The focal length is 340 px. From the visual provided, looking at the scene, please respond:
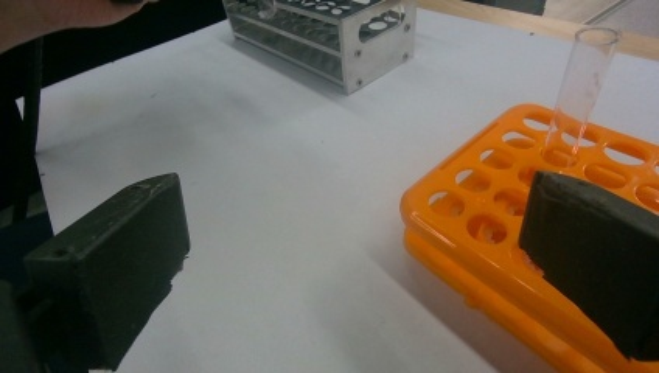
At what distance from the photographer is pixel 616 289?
66 millimetres

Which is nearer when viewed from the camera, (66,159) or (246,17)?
(66,159)

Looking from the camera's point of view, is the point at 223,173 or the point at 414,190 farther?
the point at 223,173

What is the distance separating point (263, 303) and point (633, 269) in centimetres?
17.1

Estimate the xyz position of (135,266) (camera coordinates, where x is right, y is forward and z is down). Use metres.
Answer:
(-0.039, 0.068, 0.016)

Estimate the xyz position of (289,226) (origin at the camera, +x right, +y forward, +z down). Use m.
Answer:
(-0.027, 0.233, 0.028)

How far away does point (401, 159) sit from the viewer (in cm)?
26.5

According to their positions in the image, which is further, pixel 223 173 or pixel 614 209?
pixel 223 173

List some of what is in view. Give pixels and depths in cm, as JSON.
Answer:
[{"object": "orange rack", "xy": [481, 226], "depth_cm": 15.9}, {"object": "tube", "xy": [580, 76], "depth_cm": 14.3}]

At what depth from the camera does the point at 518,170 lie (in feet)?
0.578

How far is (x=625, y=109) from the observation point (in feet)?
0.891

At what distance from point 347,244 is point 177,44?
0.440 metres

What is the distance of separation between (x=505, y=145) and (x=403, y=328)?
0.116 meters

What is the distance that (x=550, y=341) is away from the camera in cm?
13.7

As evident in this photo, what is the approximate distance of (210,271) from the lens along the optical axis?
0.215m

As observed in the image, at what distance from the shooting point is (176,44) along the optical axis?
49.6cm

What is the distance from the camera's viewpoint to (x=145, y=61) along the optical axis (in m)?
0.467

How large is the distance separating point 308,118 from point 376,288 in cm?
18.2
